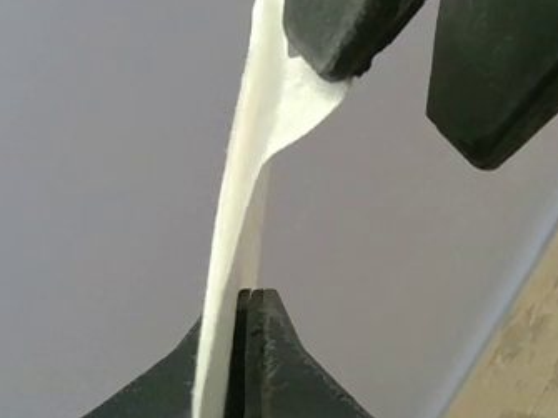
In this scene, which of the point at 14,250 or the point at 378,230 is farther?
the point at 378,230

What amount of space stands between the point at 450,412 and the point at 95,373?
35.1cm

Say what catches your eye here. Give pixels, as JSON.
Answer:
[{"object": "filter", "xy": [245, 180]}]

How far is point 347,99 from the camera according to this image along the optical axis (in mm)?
702

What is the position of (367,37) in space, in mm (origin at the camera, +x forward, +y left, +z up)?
(70, -9, 17)

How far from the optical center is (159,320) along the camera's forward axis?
26.72 inches

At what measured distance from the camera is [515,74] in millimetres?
89

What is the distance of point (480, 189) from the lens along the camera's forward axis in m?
0.749

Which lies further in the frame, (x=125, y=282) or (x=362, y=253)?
(x=362, y=253)

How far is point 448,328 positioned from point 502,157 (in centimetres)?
69.4

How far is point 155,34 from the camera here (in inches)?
25.18

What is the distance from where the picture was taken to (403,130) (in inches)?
28.39

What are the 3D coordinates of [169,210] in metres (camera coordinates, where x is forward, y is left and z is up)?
(0.667, 0.102, -0.001)

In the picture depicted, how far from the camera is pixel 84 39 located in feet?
2.050

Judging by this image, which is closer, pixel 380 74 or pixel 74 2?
pixel 74 2

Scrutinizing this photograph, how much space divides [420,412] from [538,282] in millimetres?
183

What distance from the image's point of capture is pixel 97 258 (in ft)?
2.155

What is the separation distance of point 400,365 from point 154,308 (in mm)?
262
